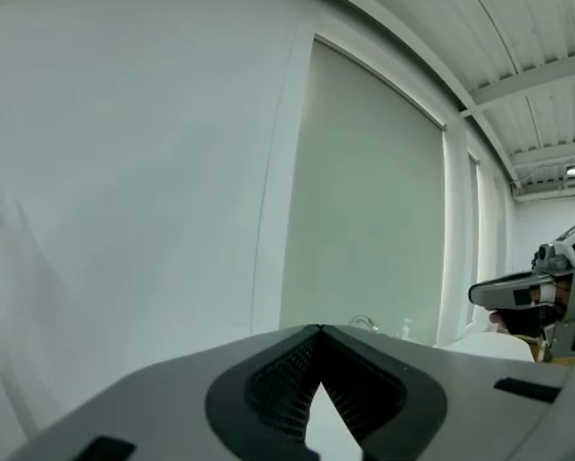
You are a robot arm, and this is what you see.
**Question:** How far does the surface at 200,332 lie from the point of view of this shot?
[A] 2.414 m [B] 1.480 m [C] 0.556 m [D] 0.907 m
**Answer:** [C]

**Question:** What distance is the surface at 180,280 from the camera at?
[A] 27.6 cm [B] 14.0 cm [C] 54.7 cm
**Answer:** [C]

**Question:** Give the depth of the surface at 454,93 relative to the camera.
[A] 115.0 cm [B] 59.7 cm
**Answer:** [A]

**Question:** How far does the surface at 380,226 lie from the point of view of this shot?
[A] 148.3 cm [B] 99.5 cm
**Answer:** [B]

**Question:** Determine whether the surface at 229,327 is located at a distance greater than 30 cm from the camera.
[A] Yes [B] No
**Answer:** [A]

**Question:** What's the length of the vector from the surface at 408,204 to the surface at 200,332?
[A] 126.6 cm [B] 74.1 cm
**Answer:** [A]

